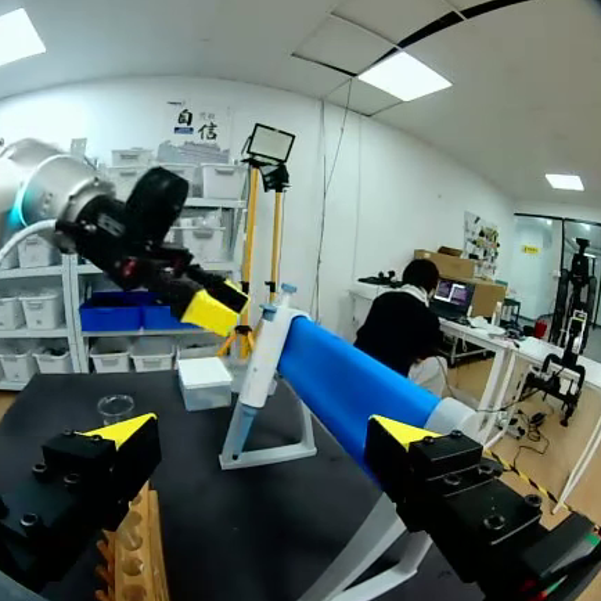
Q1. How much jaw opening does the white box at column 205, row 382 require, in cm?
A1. 10.9

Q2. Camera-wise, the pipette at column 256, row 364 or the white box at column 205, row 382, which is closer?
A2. pipette

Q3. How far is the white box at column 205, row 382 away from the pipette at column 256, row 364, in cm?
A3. 29.5

